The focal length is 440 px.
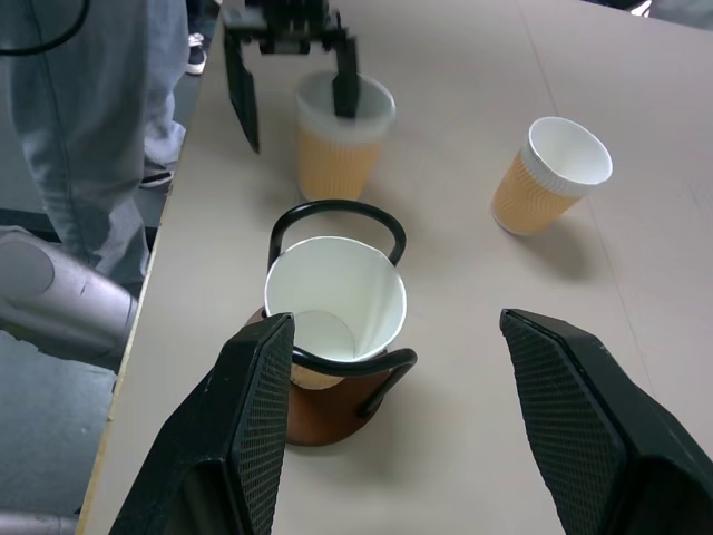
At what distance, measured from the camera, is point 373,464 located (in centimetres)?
26.5

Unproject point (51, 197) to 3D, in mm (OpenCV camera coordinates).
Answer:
(-535, -126, 774)

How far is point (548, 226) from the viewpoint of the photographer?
40.8 cm

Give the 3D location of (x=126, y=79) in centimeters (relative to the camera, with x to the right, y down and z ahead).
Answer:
(-33.4, -28.1, 64.4)

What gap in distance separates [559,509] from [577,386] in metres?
0.025

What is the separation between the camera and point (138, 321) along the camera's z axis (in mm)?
280

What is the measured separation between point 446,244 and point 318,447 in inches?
7.53

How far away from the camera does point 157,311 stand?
0.286 meters

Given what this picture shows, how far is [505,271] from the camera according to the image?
14.42 inches

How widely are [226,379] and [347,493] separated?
0.704 ft

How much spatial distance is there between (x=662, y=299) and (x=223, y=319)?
0.376m

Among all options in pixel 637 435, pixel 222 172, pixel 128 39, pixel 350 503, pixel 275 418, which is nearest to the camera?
pixel 637 435

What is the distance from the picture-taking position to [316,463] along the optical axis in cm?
25.7

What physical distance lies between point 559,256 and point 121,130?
0.684m

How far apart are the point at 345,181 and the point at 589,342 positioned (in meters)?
0.265

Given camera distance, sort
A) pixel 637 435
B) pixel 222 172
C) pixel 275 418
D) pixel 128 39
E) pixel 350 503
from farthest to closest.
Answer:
pixel 128 39 > pixel 222 172 > pixel 350 503 > pixel 275 418 > pixel 637 435

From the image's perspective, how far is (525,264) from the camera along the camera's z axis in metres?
0.376

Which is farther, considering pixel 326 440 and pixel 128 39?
pixel 128 39

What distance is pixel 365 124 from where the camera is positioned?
0.978 feet

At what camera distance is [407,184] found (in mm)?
390

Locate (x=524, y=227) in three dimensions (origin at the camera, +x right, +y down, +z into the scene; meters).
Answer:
(0.151, -0.036, 0.384)

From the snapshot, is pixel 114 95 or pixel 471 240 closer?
pixel 471 240

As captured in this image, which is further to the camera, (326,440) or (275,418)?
(326,440)
